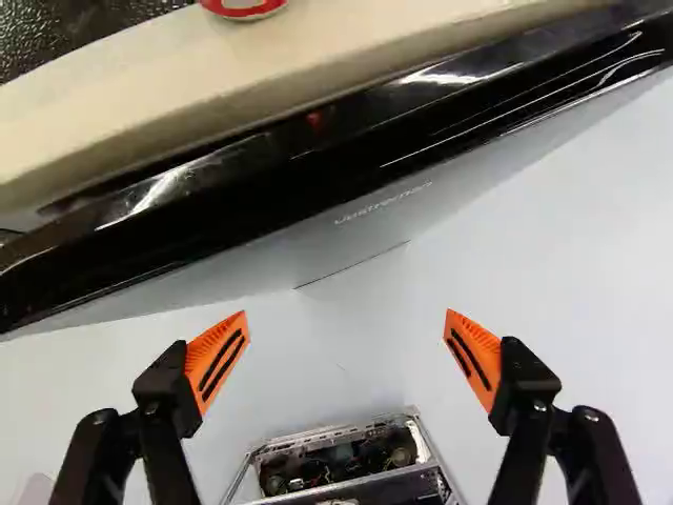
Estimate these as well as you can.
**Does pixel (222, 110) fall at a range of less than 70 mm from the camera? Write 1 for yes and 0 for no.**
0

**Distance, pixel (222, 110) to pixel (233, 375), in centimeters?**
93.5 cm

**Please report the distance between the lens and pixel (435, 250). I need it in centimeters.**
90.9 cm

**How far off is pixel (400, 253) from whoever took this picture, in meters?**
0.909 m

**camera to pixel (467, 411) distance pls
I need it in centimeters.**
86.0 cm

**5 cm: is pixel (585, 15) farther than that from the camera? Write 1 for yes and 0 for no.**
1

